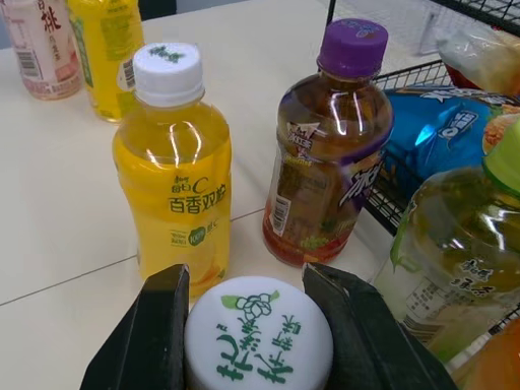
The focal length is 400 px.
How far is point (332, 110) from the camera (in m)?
0.203
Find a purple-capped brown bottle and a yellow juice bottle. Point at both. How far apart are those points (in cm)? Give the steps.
Purple-capped brown bottle: pixel (329, 145), depth ~ 20.7 cm
Yellow juice bottle: pixel (174, 187), depth ~ 18.8 cm
Gap across the image ~ 8.2 cm
Depth gap = 20.7 - 18.8 = 1.9 cm
Total distance = sqrt(gap across the image**2 + depth gap**2) = sqrt(8.2**2 + 1.9**2) = 8.4 cm
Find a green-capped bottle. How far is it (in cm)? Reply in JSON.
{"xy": [455, 247], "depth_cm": 15.6}
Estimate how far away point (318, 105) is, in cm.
20.6
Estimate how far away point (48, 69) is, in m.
0.408
